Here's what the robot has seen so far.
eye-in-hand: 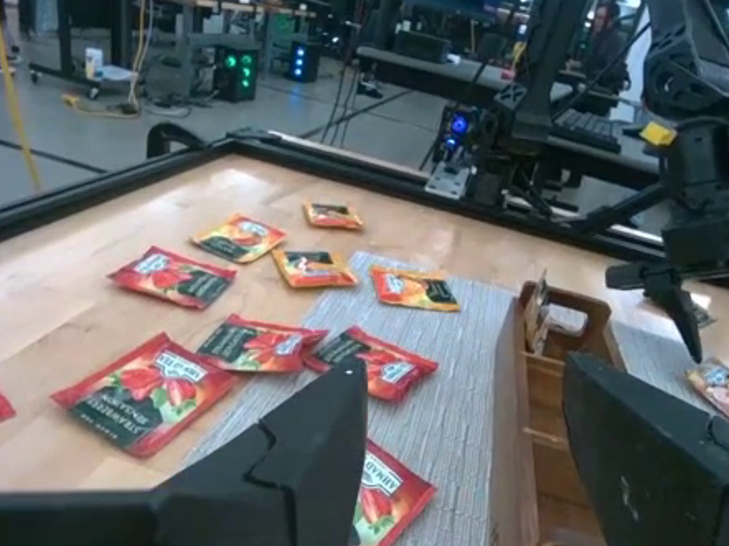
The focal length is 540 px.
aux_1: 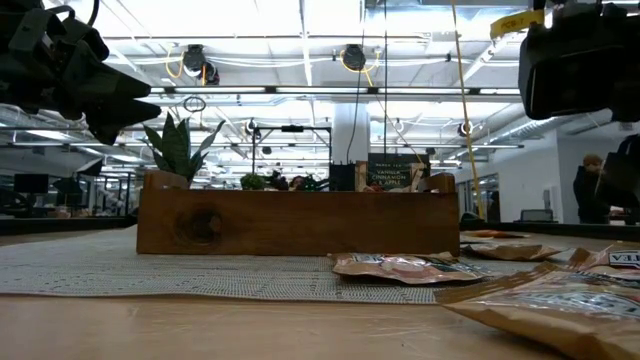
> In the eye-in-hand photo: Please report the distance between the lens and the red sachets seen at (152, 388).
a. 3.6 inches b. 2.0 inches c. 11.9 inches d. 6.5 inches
c
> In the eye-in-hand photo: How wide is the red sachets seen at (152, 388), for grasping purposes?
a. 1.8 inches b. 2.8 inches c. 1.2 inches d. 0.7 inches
b
